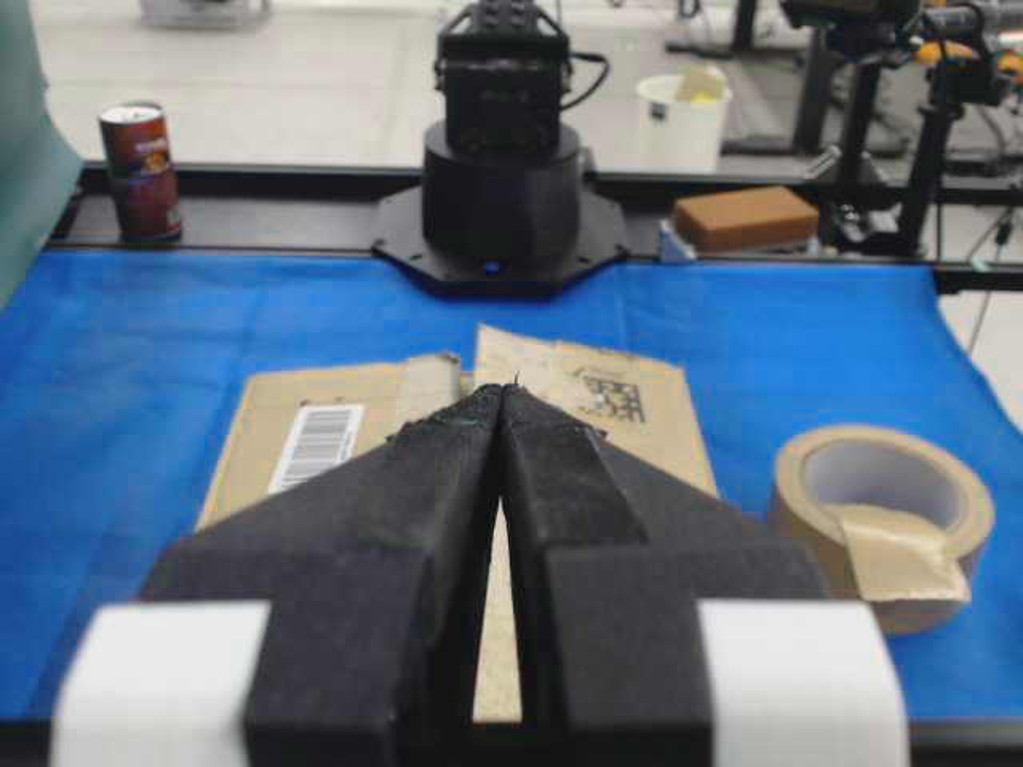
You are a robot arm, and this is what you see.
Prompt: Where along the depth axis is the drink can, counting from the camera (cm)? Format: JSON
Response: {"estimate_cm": 82.4}

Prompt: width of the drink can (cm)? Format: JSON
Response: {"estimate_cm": 5.2}

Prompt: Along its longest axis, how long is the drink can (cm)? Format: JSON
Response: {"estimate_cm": 11.5}

